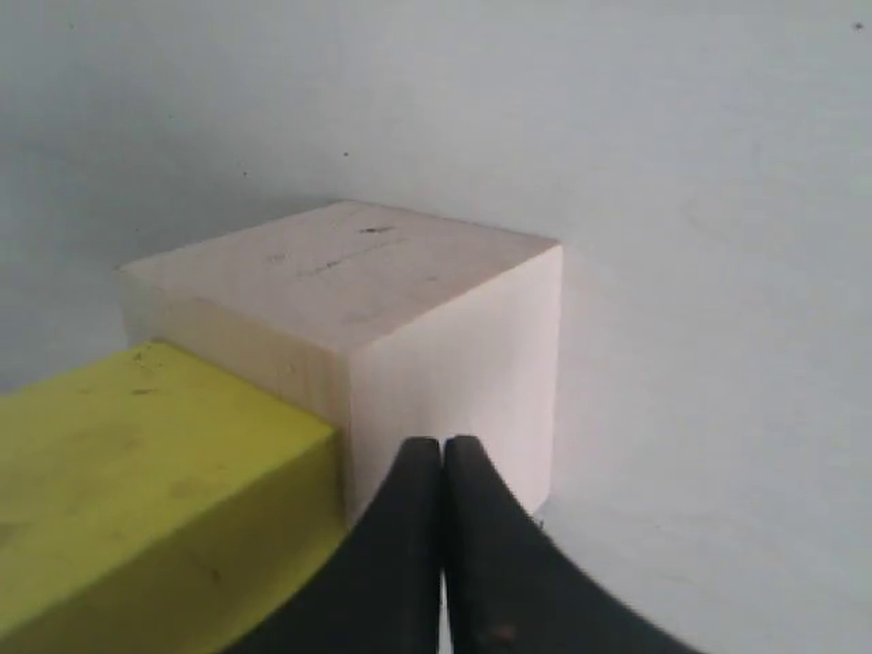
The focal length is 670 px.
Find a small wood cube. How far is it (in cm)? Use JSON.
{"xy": [398, 323], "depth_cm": 12.5}
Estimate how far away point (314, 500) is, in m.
0.121
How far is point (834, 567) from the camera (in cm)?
15.7
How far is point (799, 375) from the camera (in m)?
0.147
